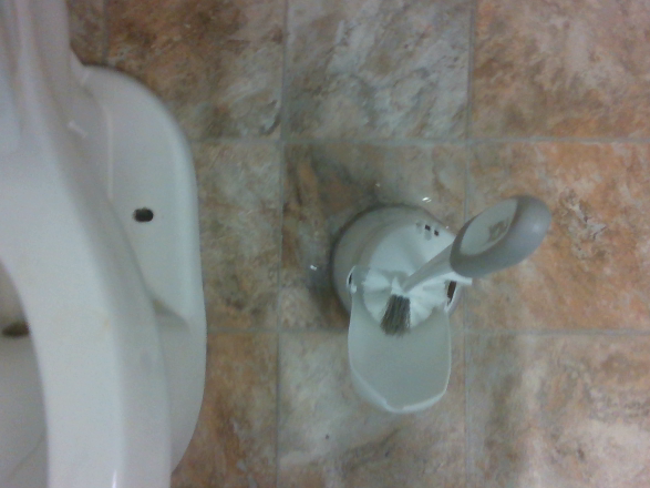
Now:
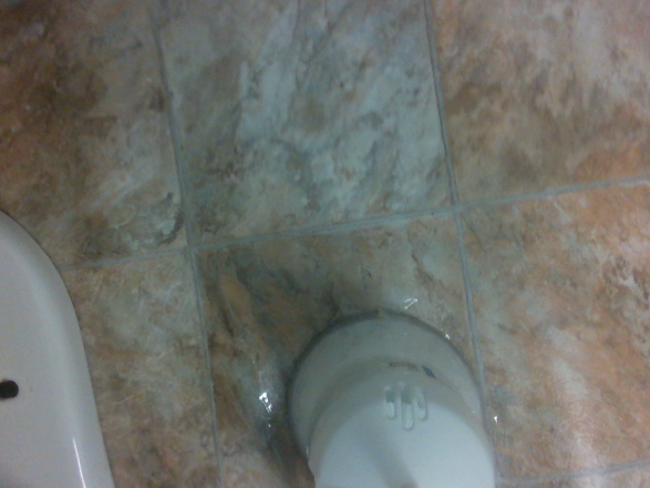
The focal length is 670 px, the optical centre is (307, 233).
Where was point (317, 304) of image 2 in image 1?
[363, 193]
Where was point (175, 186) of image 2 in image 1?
[278, 96]
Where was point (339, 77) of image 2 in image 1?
[405, 40]
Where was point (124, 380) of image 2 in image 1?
[221, 225]
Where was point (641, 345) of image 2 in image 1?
[577, 251]
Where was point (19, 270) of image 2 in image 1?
[167, 133]
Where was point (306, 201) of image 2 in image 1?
[367, 120]
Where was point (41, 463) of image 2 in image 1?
[160, 266]
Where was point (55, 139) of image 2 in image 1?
[203, 50]
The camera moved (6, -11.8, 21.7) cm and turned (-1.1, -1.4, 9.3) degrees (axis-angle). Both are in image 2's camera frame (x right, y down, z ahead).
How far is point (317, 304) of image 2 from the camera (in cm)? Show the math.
Match in image 1: (363, 193)
Lens distortion: small
Without the rotation = (363, 193) rotated by (1.1, 1.4, -9.3) degrees = (371, 170)
Disparity in y = 170 − 304 = -134 px
Pixels from centre = 170 − 233 = -63 px
Depth = (focal length × move down − pixels from centre × move ahead) / disparity = (670 × (-11.8) − (-63) × 21.7) / (-134) = (-7906 − (-1367.1)) / (-134) = -6538.9 / (-134) = 48.8 cm
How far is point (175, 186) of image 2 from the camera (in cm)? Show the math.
Match in image 1: (278, 96)
Lens distortion: small
Without the rotation = (278, 96) rotated by (1.1, 1.4, -9.3) degrees = (271, 88)
Disparity in y = 88 − 186 = -98 px
Pixels from centre = 88 − 233 = -145 px
Depth = (focal length × move down − pixels from centre × move ahead) / disparity = (670 × (-11.8) − (-145) × 21.7) / (-98) = (-7906 − (-3146.5)) / (-98) = -4759.5 / (-98) = 48.6 cm
